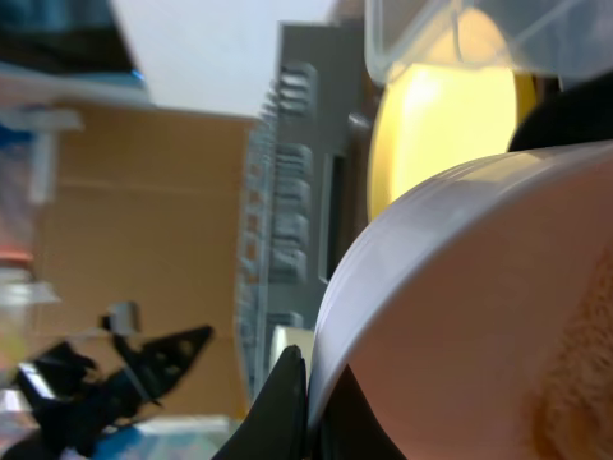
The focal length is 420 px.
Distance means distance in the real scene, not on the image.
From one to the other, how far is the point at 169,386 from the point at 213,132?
2.662 feet

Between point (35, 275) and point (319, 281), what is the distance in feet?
3.036

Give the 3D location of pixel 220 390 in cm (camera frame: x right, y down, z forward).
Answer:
(-23.2, 43.3, 111.8)

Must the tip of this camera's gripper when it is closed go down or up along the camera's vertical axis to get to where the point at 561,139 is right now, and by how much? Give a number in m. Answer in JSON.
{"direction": "up", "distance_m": 0.069}

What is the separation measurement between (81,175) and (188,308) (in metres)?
0.451

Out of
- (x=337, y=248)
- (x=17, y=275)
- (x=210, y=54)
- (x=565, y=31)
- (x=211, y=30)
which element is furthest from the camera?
(x=17, y=275)

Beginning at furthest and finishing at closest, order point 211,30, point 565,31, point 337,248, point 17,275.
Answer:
point 17,275, point 211,30, point 337,248, point 565,31

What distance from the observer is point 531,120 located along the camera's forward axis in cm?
15.5

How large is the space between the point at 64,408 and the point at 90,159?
77.5 centimetres

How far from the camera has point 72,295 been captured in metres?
1.069

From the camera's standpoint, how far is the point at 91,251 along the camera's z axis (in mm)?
1082

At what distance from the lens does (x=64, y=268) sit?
3.510 feet

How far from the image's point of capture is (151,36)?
77.5 centimetres

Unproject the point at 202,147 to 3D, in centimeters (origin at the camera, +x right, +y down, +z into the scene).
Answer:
(-28.8, -22.8, 114.6)

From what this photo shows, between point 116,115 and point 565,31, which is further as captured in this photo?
point 116,115

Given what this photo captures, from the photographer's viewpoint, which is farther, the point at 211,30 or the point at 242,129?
the point at 242,129

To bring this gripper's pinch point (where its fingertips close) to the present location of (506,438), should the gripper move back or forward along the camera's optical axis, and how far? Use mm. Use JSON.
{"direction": "forward", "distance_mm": 32}

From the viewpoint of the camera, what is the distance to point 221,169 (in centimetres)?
115.6

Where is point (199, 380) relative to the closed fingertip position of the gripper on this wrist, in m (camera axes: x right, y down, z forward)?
(-0.285, 0.367, 1.013)

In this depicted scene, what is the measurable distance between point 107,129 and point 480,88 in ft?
3.559

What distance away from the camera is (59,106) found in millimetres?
1079

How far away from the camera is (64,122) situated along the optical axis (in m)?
1.082

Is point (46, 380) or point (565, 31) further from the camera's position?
point (46, 380)

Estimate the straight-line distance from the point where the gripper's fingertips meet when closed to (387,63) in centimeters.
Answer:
10.4

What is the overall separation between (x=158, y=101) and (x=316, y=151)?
78.3 centimetres

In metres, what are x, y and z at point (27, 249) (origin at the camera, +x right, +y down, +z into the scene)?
(-0.718, 0.051, 1.059)

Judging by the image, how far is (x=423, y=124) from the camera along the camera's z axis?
31.1 cm
